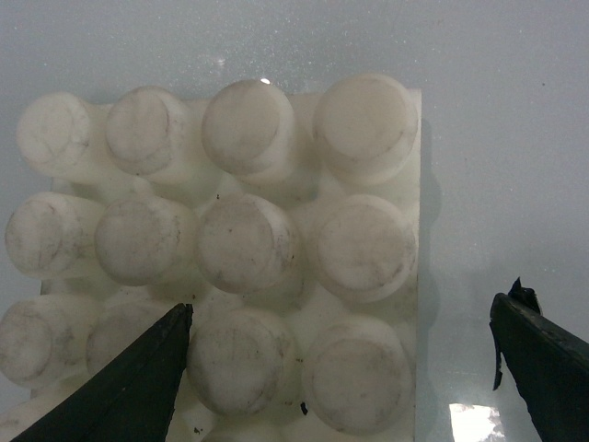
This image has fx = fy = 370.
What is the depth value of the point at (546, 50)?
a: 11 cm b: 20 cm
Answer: a
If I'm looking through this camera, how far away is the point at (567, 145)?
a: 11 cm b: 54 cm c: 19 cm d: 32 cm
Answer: a
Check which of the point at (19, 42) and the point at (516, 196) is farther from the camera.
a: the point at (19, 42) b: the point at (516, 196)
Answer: a
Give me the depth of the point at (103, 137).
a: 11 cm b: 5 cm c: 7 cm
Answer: a
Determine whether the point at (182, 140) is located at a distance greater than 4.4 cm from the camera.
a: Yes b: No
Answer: a
